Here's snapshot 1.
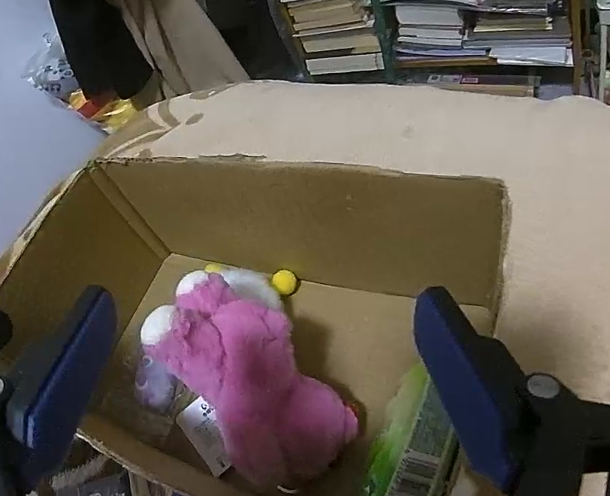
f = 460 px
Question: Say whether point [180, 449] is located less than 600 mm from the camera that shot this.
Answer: yes

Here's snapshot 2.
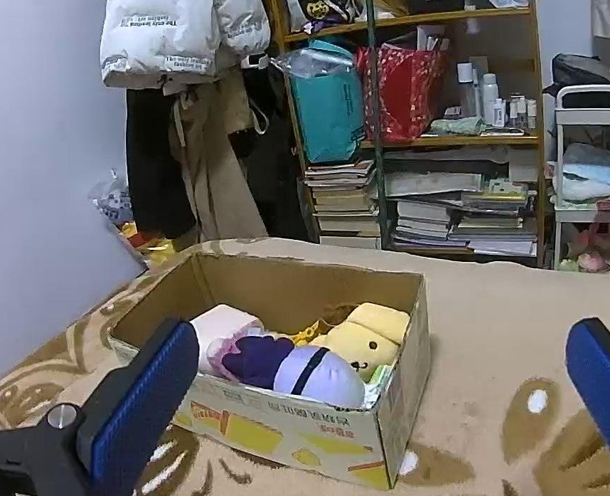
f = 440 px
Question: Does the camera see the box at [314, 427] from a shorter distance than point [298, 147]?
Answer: yes

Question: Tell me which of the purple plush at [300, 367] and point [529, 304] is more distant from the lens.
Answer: point [529, 304]

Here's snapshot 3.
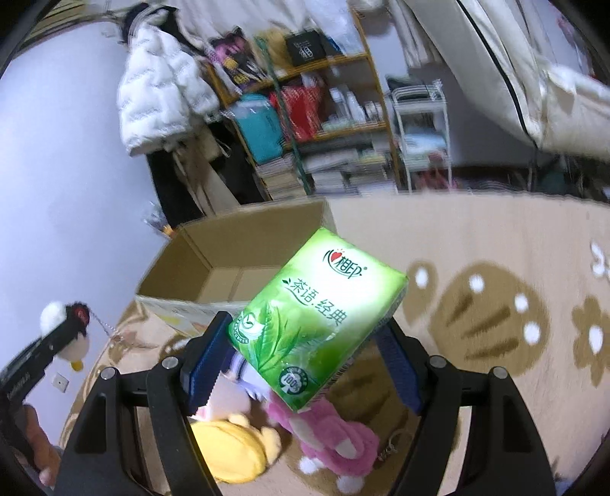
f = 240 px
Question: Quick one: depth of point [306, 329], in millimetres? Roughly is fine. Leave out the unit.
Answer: 88

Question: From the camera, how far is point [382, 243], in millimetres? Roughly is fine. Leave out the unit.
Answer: 345

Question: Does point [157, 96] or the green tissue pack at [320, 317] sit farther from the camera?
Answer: point [157, 96]

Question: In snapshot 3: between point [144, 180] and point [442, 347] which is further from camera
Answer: point [144, 180]

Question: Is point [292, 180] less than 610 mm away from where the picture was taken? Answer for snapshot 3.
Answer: no

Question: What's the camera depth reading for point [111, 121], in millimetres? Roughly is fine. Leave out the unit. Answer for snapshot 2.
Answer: 1327

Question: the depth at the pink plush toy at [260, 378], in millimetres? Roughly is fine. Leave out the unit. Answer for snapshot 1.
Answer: 197

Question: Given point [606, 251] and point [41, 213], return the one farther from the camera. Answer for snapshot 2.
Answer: point [41, 213]

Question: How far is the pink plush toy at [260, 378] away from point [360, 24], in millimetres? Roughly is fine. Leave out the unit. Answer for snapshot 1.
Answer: 943

